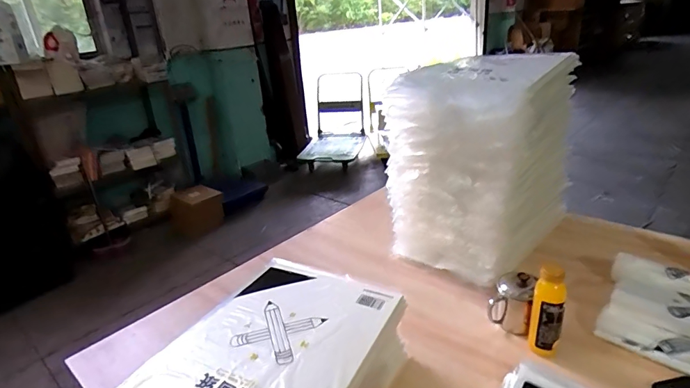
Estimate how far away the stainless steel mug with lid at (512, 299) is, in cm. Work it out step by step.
Endpoints: (521, 271), (510, 333)
True size ≈ 12.8 cm
Size in the image = √((521 − 510)² + (333 − 271)²) = 63 px
Focal length ≈ 420 px
Distance = focal length × true size ÷ size in the image = 420 × 12.8 ÷ 63 = 85.3 cm
